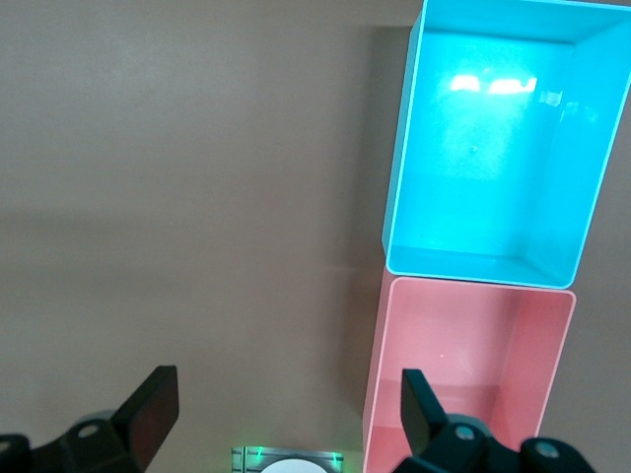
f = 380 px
What is the distance between the camera and the spot at pixel (x=482, y=66)?
a: 943mm
b: 510mm
b
Distance between the spot at pixel (x=110, y=390) and the spot at pixel (x=546, y=123) please
a: 457mm
b: 799mm
b
At what distance from the camera does the spot at pixel (x=320, y=207) appear?
a: 559mm
b: 253mm
c: 171mm
d: 376mm
a
In terms of distance to the camera, which is greater: the spot at pixel (x=182, y=456) or the spot at pixel (x=273, y=35)?
a: the spot at pixel (x=182, y=456)
b: the spot at pixel (x=273, y=35)
a
Tell me which of the spot at pixel (x=546, y=123) and the spot at pixel (x=110, y=390) sits nearer to the lens.
a: the spot at pixel (x=546, y=123)
b: the spot at pixel (x=110, y=390)
a
Depth to the spot at pixel (x=294, y=284), please.
a: 1013mm
b: 590mm
c: 343mm
b
